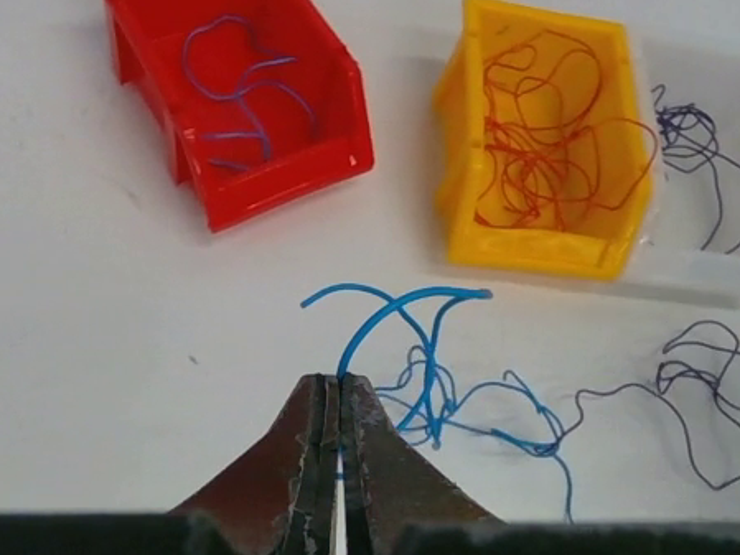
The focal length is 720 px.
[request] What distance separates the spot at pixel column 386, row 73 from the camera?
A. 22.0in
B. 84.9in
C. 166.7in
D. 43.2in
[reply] A.
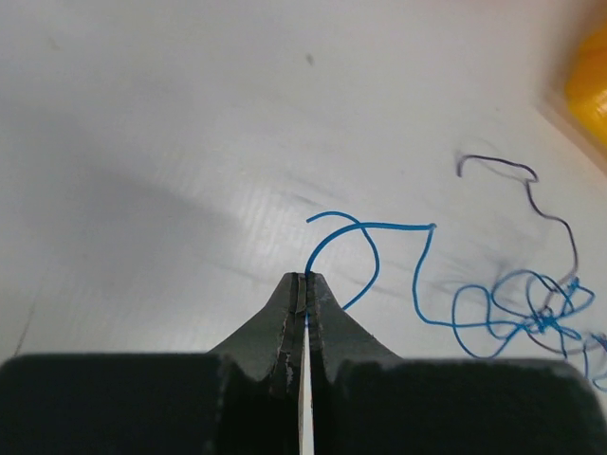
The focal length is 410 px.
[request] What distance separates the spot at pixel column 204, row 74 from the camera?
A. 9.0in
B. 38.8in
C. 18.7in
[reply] A.
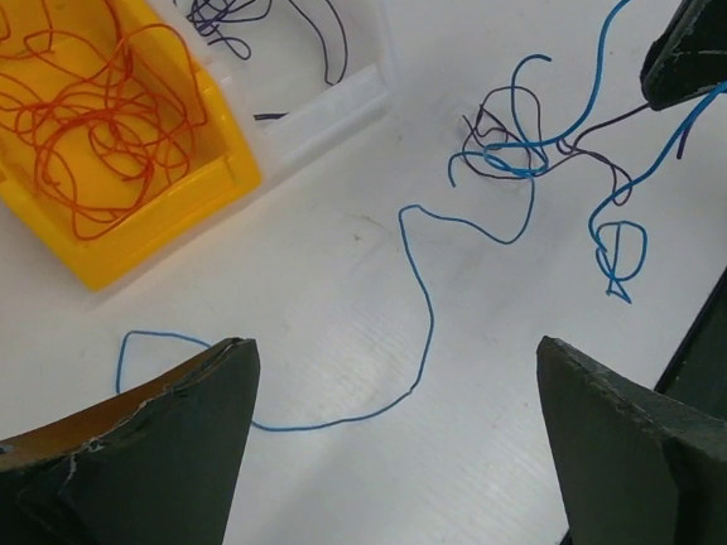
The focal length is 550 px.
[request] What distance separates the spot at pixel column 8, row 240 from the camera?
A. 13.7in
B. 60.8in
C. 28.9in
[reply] A.
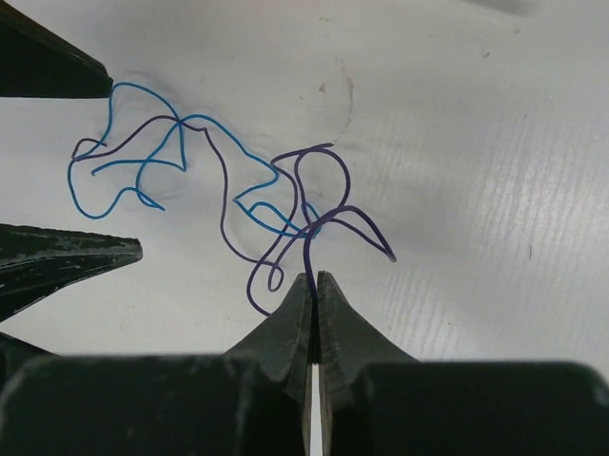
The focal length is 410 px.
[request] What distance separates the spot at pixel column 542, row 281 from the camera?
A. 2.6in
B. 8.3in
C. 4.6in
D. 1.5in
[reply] B.
